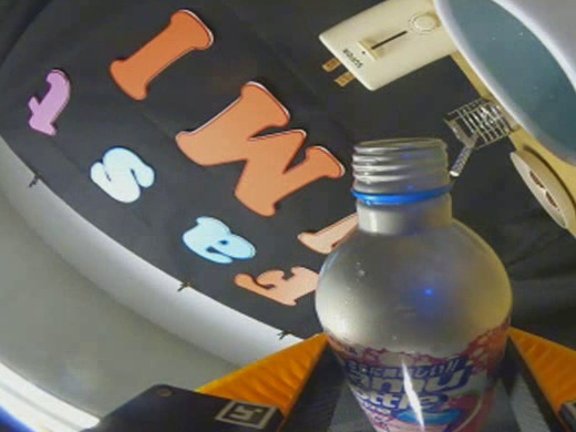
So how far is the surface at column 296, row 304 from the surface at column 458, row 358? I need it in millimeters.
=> about 1437 millimeters
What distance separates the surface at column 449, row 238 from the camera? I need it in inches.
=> about 3.8 inches
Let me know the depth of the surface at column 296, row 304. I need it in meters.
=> about 1.480 meters
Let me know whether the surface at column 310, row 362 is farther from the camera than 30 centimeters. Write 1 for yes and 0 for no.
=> 0
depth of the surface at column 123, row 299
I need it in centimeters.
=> about 167.4 centimeters
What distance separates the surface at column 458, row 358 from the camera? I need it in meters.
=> about 0.090 meters
